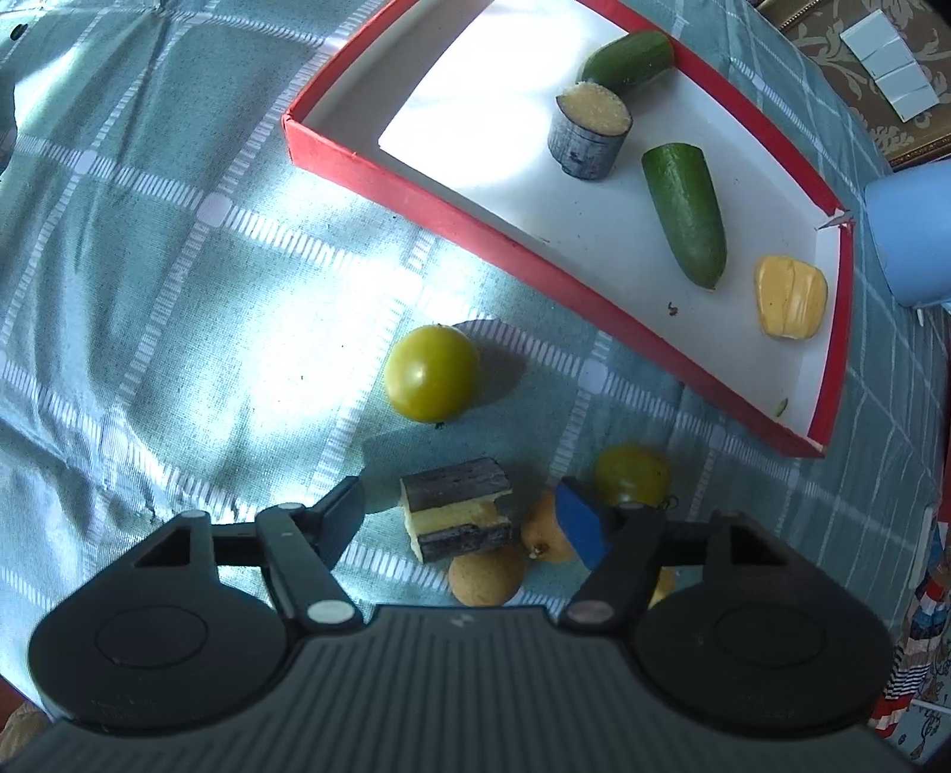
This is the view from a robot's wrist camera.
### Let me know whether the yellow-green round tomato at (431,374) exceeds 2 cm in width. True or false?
True.

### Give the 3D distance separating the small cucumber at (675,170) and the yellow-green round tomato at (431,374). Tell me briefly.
Estimated: 15.0 cm.

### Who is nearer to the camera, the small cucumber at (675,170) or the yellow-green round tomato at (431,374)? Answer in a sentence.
The yellow-green round tomato is in front.

